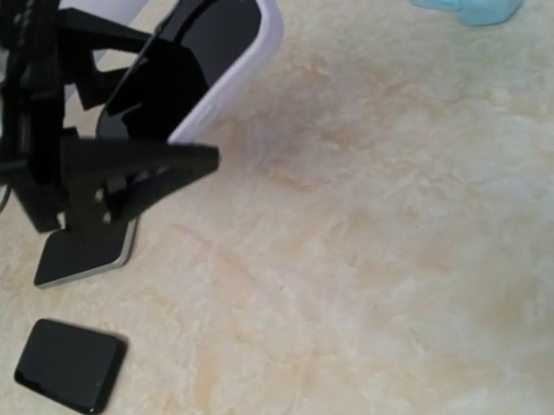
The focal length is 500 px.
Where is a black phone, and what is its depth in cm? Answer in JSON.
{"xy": [70, 364], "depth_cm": 43.1}
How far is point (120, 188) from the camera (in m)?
0.256
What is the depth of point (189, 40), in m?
0.242
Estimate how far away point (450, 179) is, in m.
0.324
